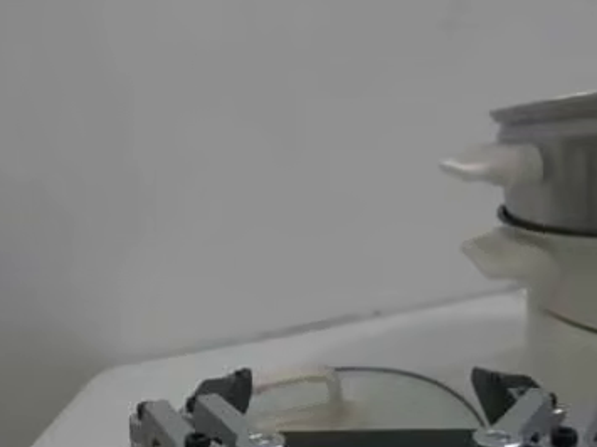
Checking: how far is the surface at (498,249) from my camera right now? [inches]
13.6 inches.

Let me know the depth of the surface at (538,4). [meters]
0.623 meters.

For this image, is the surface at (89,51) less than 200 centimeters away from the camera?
Yep.

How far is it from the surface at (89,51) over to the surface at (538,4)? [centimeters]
51.1 centimeters.

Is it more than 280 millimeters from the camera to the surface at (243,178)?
Yep.

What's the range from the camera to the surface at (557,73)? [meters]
0.634 meters.

